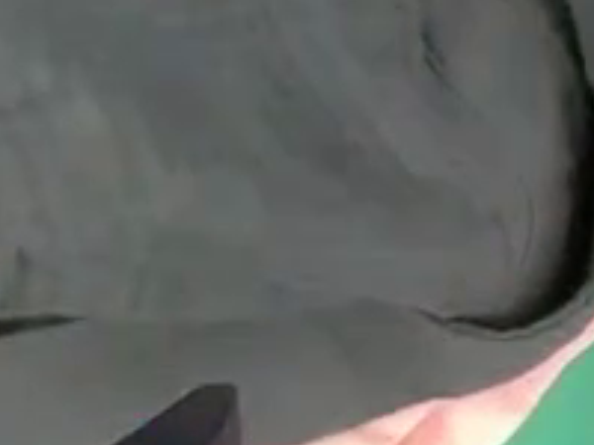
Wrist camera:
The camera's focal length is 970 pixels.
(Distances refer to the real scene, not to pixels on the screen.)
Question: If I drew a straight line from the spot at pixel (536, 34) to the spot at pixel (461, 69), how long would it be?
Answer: ~15 mm.

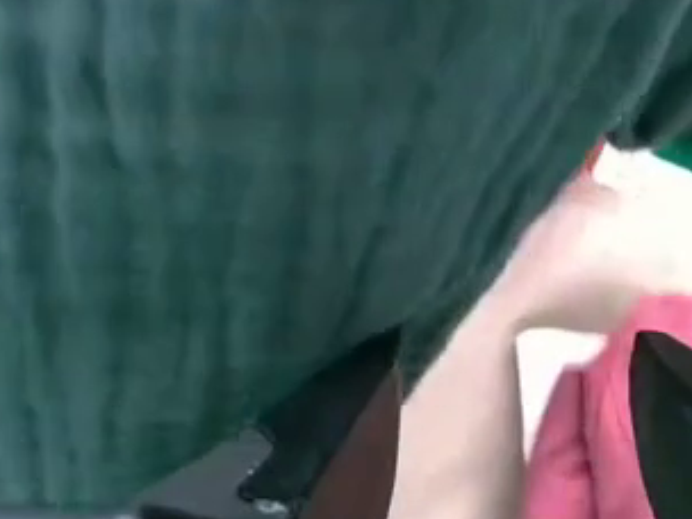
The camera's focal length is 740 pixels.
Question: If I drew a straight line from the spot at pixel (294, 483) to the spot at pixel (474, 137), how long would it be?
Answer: ~40 mm.

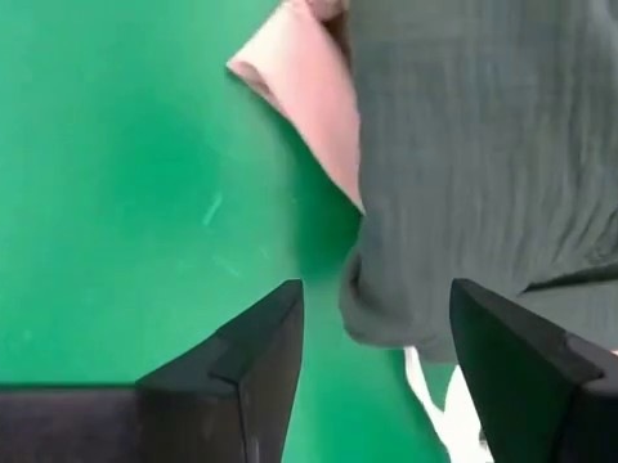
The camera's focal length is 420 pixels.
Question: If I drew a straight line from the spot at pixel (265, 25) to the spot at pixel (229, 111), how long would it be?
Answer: ~42 mm.

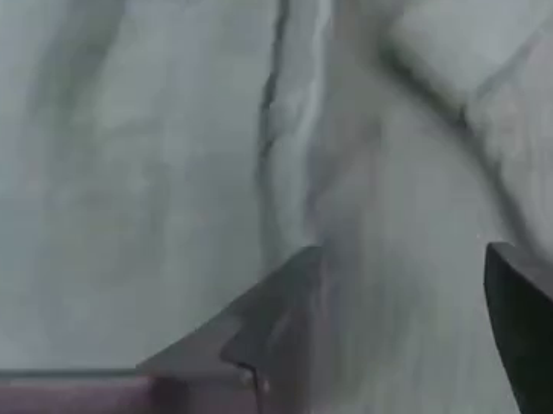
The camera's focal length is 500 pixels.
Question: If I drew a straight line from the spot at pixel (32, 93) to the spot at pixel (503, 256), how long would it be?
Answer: ~127 mm.

